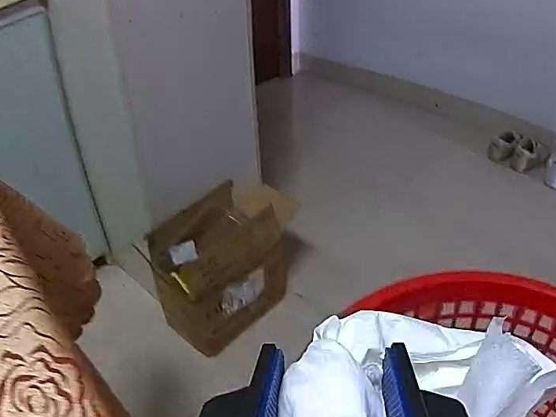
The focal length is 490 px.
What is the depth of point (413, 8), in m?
1.797
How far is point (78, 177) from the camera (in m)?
1.026
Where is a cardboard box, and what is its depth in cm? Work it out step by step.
Location: (230, 278)
Opposite edges: (164, 309), (292, 201)
Apparent size = √((292 - 164)² + (309 - 201)²) = 167 px
Physical size ≈ 36.2 cm
Distance from the camera = focal length × physical size / apparent size = 490 × 36.2 / 167 = 106.2 cm
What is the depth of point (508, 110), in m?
1.784
